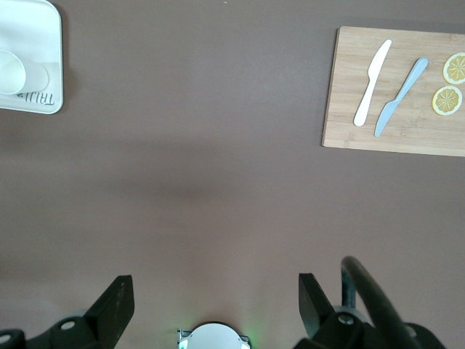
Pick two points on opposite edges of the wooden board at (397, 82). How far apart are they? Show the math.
True span ≈ 24.0 cm
Endpoints: (393, 151), (401, 31)
Span in pixels = √((401 - 393)² + (151 - 31)²) = 120 px
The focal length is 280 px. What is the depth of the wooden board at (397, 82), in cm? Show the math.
Depth = focal length × true span / span in pixels = 280 × 24.0 / 120 = 56.0 cm
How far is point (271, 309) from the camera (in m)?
0.71
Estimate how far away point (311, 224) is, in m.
0.66
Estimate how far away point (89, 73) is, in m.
0.58
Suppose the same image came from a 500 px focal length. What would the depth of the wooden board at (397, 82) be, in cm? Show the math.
Depth = focal length × true span / span in pixels = 500 × 24.0 / 120 = 100.0 cm
